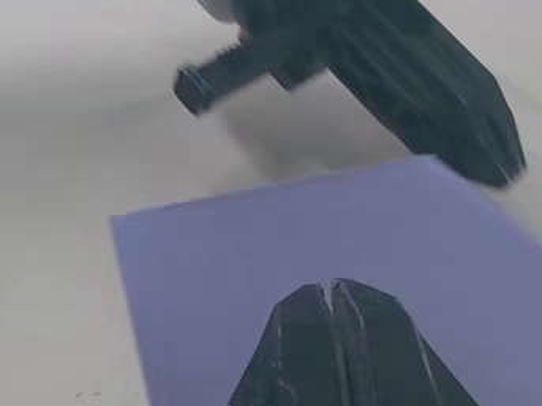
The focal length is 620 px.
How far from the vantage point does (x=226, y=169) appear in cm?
22.9

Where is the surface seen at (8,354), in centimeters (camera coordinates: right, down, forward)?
(-7.3, 4.2, 17.1)

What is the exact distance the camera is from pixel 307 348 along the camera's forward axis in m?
0.072

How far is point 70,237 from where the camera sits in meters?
0.207

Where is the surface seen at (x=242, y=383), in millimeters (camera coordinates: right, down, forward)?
(-3, 22, 73)

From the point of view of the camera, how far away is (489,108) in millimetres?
202

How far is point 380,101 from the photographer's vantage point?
0.702ft

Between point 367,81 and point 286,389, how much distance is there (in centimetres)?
16.2

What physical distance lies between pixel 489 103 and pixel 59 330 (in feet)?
0.497

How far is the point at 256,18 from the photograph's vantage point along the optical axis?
0.207 m

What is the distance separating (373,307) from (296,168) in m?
0.149

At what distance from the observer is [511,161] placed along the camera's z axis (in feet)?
0.673

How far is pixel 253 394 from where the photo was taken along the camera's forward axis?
0.225 ft

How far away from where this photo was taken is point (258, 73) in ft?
0.646

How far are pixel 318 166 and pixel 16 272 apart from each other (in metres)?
0.108

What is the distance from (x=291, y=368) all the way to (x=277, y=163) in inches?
6.42

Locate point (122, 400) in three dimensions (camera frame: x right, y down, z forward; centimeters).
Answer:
(-3.9, 5.2, 16.0)
